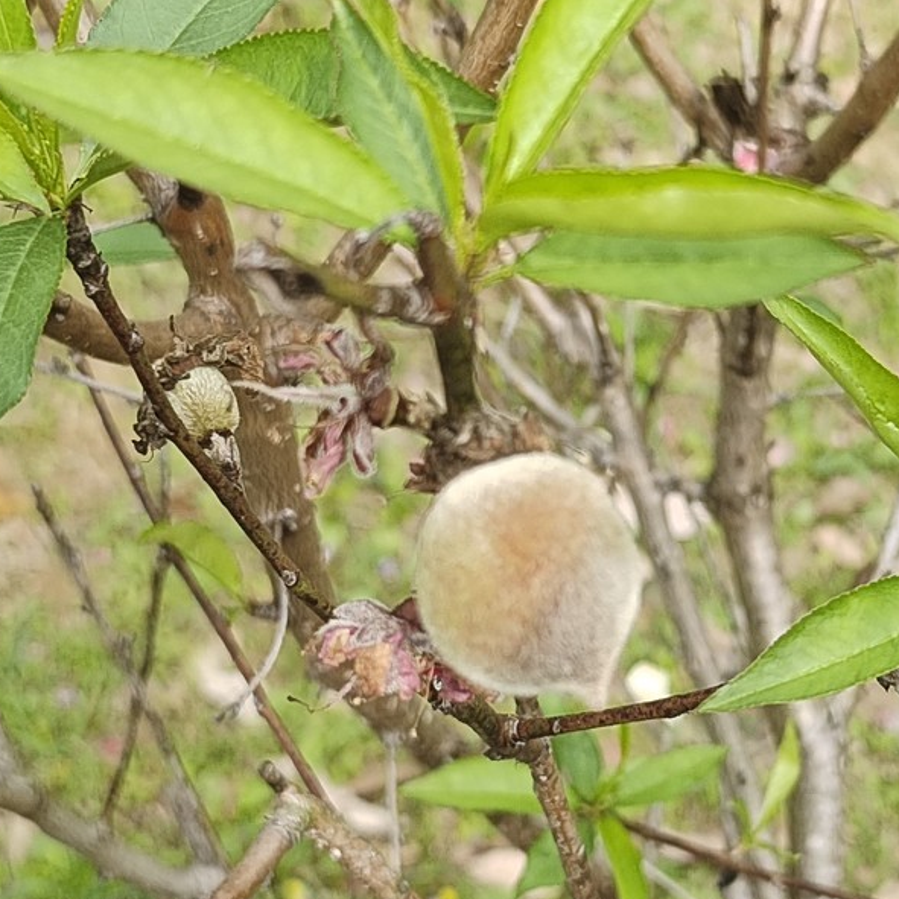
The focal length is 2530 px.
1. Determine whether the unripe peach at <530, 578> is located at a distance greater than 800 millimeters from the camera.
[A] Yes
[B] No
B
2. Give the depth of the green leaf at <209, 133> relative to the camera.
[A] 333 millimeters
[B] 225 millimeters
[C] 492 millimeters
A
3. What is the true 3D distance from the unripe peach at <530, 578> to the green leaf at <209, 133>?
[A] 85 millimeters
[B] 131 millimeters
A
